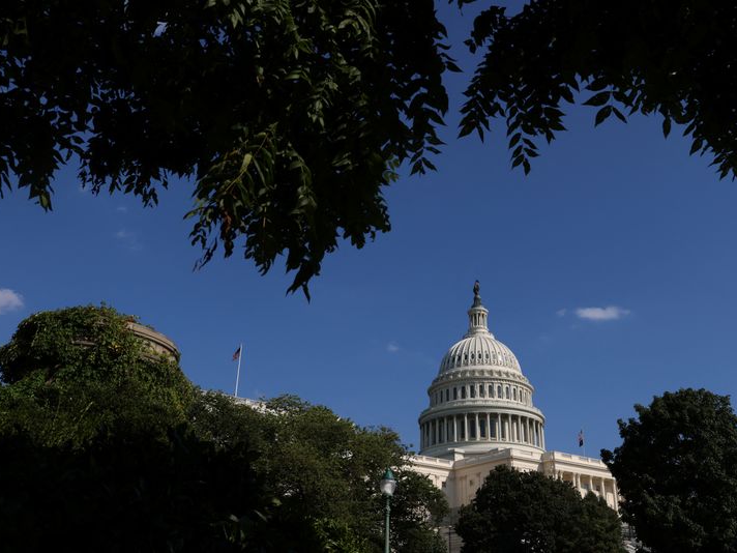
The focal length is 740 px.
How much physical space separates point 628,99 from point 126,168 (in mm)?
5372

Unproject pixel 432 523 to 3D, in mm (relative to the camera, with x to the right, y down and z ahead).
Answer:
(6154, 23852, 71087)

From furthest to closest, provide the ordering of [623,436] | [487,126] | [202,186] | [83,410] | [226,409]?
[226,409] → [623,436] → [83,410] → [487,126] → [202,186]

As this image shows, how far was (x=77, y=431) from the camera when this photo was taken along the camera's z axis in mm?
30380

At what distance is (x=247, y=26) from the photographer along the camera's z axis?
5933 mm

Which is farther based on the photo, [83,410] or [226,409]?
[226,409]

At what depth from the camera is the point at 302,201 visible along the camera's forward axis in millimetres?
5428

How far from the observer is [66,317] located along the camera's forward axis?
3735cm

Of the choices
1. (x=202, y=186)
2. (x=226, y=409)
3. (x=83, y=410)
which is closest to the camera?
(x=202, y=186)

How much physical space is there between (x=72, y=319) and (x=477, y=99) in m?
34.3

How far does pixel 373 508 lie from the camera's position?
5347cm

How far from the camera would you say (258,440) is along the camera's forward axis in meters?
48.9

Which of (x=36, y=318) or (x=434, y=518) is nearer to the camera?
(x=36, y=318)

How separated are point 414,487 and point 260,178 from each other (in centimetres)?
5162

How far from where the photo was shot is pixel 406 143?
650 centimetres

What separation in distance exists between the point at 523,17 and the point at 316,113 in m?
2.73

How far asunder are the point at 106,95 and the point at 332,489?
135ft

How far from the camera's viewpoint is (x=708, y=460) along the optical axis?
40.7 metres

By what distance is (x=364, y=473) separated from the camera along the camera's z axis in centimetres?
5308

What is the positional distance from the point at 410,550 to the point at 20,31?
2084 inches

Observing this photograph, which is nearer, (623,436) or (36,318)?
(36,318)

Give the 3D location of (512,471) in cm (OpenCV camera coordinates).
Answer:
(1334, 1802, 6783)

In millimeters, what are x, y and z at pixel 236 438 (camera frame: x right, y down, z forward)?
(-9098, 11171, 50988)
